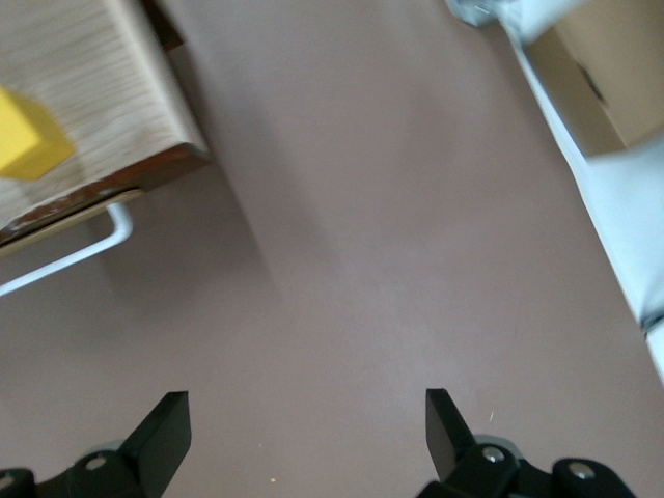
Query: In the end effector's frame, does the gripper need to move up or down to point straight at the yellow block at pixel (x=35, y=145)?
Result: up
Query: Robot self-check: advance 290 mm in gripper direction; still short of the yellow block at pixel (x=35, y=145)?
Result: no
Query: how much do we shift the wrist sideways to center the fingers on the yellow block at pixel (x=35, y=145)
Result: 221 mm left
